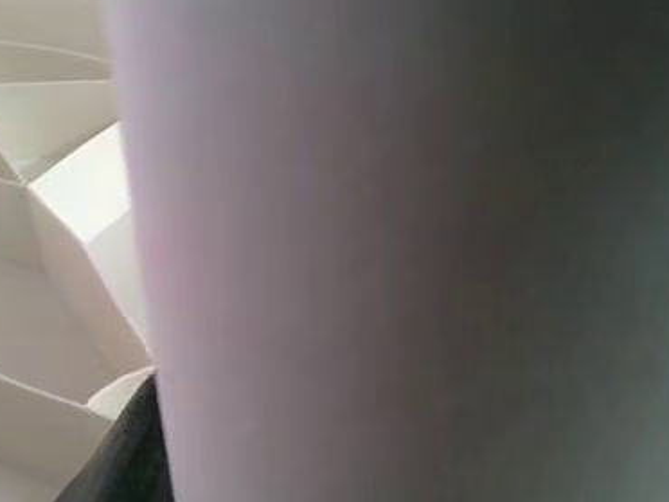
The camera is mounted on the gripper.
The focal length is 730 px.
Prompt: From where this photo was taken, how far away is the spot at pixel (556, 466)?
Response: 5.3 cm

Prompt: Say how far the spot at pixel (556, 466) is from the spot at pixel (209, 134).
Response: 3.5 cm

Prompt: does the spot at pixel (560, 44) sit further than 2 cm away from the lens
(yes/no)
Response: yes

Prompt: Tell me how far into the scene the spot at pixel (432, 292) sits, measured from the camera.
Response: 4.9 cm

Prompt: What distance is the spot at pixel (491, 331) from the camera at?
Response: 4.9 cm

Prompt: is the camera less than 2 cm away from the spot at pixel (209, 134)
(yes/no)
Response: no

